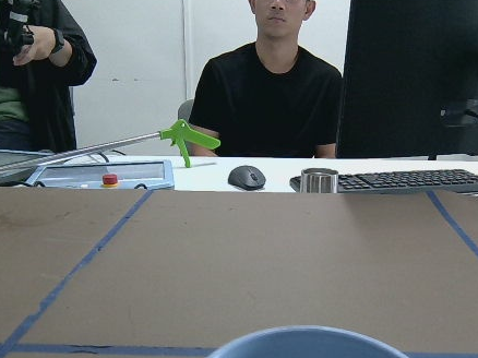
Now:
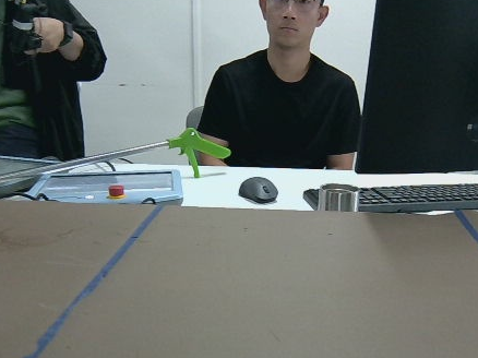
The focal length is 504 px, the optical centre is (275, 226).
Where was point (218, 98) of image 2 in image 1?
[209, 91]
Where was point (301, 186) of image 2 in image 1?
[289, 173]
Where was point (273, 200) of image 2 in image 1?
[261, 187]
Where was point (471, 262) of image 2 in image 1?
[436, 234]
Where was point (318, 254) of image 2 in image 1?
[296, 230]
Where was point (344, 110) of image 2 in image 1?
[331, 101]
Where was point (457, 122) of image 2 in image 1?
[431, 109]
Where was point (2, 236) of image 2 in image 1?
[4, 218]
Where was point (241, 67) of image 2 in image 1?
[231, 59]
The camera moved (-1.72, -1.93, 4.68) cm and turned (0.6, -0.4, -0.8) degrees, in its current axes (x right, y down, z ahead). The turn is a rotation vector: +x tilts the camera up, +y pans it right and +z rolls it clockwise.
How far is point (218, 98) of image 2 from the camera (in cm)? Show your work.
Same point in image 1: (209, 91)
Lens distortion: small
With the camera's turn undone = (209, 91) rotated by (-0.6, 0.4, 0.8) degrees = (215, 96)
Disparity in x = 215 - 218 = -3 px, too small to triangulate
Depth by eye ≈ 153.3 cm
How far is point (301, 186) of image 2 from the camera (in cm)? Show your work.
Same point in image 1: (289, 173)
Lens distortion: small
With the camera's turn undone = (289, 173) rotated by (-0.6, 0.4, 0.8) degrees = (293, 179)
Disparity in x = 293 - 301 = -8 px, too small to triangulate
Depth by eye ≈ 120.1 cm
